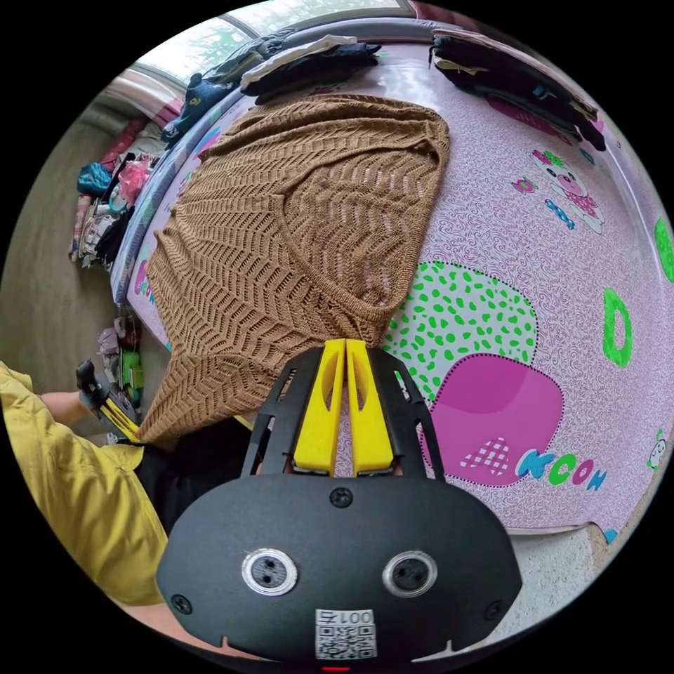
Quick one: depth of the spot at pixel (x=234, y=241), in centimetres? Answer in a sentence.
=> In this image, the depth of the spot at pixel (x=234, y=241) is roughly 26 cm.
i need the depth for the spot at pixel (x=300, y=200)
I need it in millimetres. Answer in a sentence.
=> In this image, the depth of the spot at pixel (x=300, y=200) is roughly 224 mm.
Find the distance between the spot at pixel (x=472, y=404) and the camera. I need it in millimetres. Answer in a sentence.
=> The z-distance from the camera to the spot at pixel (x=472, y=404) is 155 mm.
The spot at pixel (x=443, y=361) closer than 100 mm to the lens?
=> No.
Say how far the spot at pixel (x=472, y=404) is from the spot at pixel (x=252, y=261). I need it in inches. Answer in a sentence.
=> Measured point to point, the spot at pixel (x=472, y=404) and the spot at pixel (x=252, y=261) are 12 in apart.
